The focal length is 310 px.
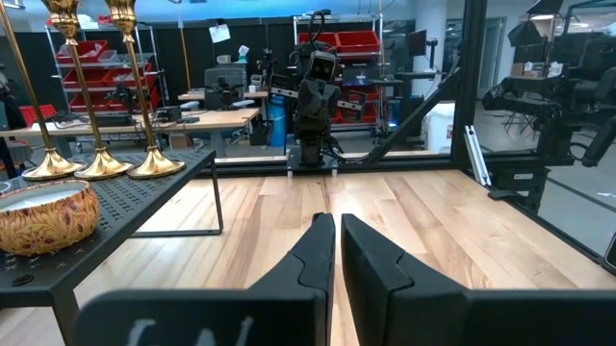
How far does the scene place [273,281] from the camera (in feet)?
0.20

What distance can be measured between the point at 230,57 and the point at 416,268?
215.88 inches

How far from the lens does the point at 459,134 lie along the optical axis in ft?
2.44

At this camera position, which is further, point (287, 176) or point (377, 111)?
point (377, 111)

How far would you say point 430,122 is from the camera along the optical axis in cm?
370.7

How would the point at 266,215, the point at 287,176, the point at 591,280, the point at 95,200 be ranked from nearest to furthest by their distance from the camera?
1. the point at 95,200
2. the point at 591,280
3. the point at 266,215
4. the point at 287,176

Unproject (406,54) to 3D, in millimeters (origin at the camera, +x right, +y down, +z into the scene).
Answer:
(1332, -1689, 4302)

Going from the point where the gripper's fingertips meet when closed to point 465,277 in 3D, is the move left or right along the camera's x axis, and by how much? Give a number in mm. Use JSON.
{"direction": "right", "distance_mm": 180}

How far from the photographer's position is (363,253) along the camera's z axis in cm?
7.5

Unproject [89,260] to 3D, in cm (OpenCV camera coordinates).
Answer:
(-14.7, 5.6, 20.4)

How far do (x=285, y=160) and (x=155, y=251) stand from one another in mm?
423

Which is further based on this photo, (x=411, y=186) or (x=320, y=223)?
(x=411, y=186)

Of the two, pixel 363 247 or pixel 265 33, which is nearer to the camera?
pixel 363 247

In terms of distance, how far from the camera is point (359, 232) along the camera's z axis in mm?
87

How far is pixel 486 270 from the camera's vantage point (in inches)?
15.40

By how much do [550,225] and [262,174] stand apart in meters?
0.58

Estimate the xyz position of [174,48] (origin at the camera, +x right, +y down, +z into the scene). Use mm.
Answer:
(-2215, -2080, 5045)

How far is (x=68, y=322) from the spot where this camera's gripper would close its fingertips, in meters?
0.19

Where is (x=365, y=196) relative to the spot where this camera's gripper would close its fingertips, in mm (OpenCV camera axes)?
(100, 23, 522)

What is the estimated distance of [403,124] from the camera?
73.7 cm

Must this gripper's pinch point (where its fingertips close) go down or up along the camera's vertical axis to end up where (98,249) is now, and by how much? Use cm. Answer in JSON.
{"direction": "down", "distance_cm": 3.2}

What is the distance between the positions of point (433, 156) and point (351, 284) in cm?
79.5

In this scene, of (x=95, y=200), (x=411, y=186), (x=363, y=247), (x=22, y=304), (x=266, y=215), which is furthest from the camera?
(x=411, y=186)

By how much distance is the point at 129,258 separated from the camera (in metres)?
0.45

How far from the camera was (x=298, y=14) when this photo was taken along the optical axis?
15.738ft

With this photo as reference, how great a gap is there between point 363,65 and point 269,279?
506.4 centimetres

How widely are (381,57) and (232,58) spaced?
2365 mm
